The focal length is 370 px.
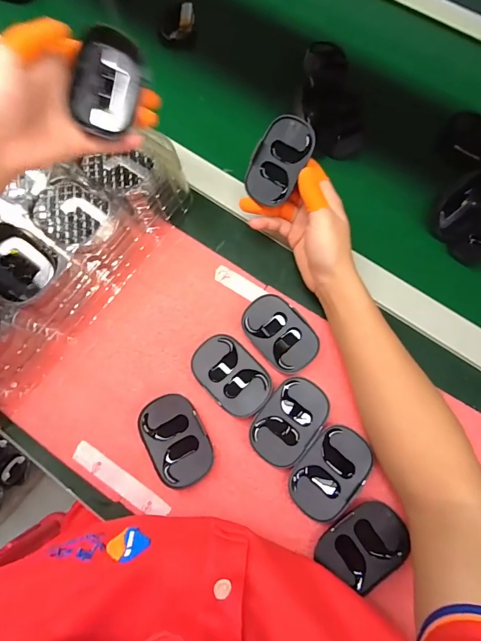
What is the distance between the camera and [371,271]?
447mm

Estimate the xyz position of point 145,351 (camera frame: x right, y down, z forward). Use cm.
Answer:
(-10.4, 3.3, 41.8)

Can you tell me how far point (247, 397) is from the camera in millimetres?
387

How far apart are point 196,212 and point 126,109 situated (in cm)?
14.7

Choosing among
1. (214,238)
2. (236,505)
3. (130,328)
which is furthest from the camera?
(214,238)

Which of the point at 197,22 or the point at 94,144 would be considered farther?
the point at 197,22

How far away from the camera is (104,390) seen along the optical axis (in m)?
0.41

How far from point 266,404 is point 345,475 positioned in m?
0.10

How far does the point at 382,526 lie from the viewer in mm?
354

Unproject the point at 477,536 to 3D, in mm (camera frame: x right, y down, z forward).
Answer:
(178, 161, 282)

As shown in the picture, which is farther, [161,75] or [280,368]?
[161,75]

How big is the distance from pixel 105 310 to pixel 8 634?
0.29 meters

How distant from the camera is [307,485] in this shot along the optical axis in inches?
14.37

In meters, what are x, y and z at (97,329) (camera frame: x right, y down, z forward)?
(-0.159, 0.009, 0.424)

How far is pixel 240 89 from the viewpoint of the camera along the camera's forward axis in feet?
1.90

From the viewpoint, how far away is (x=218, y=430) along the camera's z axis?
39.1cm

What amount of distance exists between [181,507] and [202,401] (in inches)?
3.99

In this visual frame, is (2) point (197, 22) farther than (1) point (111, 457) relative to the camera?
Yes

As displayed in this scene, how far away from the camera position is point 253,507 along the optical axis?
37.8 cm

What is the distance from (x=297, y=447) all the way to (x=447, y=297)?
42.9 centimetres

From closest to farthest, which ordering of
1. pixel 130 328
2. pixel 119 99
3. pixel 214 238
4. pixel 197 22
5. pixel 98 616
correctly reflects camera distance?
pixel 98 616
pixel 119 99
pixel 130 328
pixel 214 238
pixel 197 22

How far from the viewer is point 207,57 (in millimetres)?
561

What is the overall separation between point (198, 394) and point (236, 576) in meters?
0.17
